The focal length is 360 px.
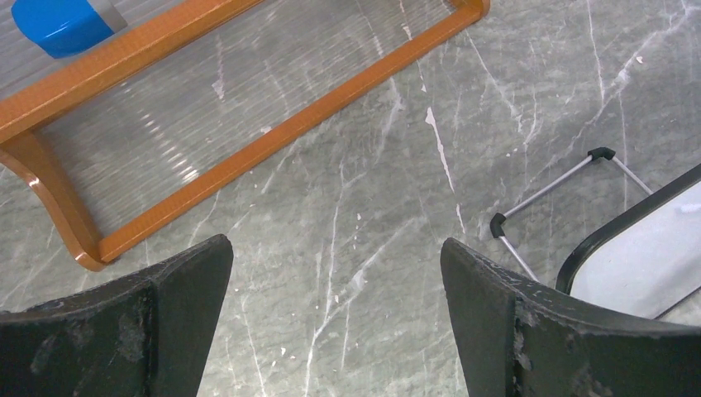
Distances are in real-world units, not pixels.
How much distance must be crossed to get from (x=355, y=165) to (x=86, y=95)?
0.232 meters

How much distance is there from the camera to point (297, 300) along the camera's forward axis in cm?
33.8

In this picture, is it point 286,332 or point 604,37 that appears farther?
point 604,37

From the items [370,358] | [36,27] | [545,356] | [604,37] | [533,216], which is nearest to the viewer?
[545,356]

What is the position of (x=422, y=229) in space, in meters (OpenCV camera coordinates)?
(0.072, 0.029, 0.357)

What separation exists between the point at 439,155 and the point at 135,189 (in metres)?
0.318

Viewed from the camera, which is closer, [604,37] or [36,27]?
[36,27]

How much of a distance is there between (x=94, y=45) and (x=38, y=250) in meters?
0.241

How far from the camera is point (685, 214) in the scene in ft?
0.591

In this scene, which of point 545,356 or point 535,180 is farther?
point 535,180

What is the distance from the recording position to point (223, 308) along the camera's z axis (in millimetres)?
335

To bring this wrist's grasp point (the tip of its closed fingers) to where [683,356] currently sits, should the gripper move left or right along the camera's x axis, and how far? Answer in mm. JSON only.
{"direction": "right", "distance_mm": 49}

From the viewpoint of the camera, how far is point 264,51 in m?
0.412

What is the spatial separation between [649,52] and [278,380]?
54.3 centimetres

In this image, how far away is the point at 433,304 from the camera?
337 mm

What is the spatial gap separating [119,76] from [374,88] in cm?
25.2

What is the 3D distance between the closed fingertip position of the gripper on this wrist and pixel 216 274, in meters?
0.048

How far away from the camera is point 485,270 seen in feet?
0.345

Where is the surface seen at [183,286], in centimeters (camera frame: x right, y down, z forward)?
(-5.0, 2.6, 10.6)

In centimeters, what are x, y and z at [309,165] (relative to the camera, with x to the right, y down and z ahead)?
(-4.2, -3.7, 37.5)

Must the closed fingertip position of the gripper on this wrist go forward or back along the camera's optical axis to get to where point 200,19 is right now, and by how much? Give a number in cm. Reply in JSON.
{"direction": "forward", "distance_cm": 8.6}

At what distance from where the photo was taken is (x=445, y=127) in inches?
15.25

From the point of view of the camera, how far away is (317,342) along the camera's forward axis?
1.074 ft

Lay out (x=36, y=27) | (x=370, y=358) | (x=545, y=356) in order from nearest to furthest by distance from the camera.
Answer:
(x=545, y=356), (x=36, y=27), (x=370, y=358)

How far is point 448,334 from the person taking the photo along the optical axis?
330 millimetres

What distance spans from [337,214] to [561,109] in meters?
0.276

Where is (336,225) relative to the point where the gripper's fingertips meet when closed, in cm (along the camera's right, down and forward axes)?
(-0.7, 0.7, 20.8)
